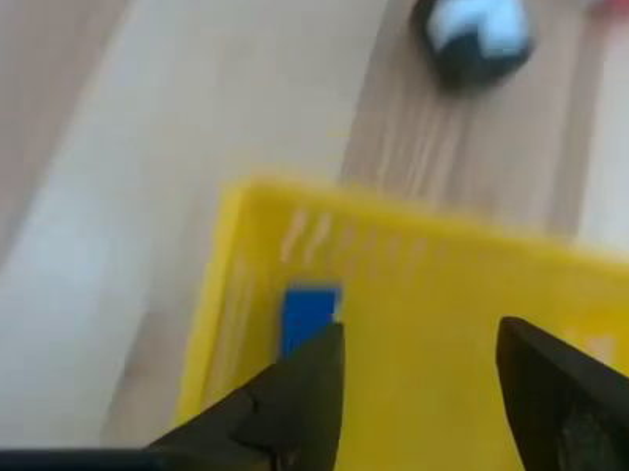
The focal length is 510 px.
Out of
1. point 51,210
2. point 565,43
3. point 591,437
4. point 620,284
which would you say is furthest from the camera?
point 565,43

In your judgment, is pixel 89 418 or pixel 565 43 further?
pixel 565 43

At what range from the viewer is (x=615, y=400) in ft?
0.209

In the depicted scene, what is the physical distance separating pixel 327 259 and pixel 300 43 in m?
0.086

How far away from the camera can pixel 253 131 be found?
191 millimetres

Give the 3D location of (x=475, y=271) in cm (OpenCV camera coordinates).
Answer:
(5.5, 1.2, 17.0)

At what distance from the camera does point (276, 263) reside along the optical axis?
17.8 cm

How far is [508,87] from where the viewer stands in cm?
21.5

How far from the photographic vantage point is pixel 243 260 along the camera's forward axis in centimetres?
14.1

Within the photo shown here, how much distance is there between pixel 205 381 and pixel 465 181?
0.132 metres

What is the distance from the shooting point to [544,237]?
0.666 feet

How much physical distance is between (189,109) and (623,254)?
18.7 cm

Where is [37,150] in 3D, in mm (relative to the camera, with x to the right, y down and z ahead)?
(-89, -27, 177)

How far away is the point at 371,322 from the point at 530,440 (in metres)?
0.099

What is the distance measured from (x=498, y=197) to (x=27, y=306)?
17.1 cm

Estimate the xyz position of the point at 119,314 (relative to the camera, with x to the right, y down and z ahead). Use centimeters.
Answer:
(-6.1, 2.5, 17.1)

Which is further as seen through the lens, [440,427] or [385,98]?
[385,98]

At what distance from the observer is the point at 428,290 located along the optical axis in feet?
0.609

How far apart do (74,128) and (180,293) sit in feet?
0.214

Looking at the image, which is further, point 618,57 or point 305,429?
point 618,57

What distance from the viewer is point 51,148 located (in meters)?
0.178

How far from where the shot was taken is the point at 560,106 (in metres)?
0.218

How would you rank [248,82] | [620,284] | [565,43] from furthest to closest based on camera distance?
[565,43] → [248,82] → [620,284]
